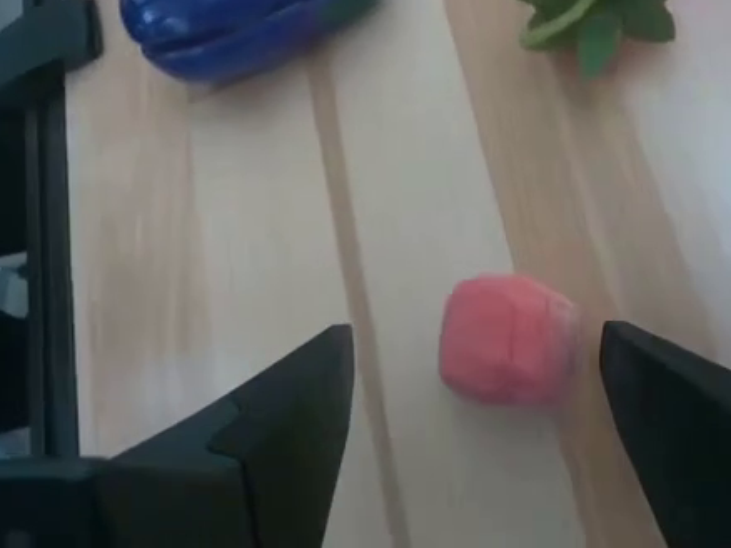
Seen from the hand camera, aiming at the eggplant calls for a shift up.
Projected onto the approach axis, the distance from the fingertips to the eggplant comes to 5.7 cm.
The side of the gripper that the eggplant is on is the left.
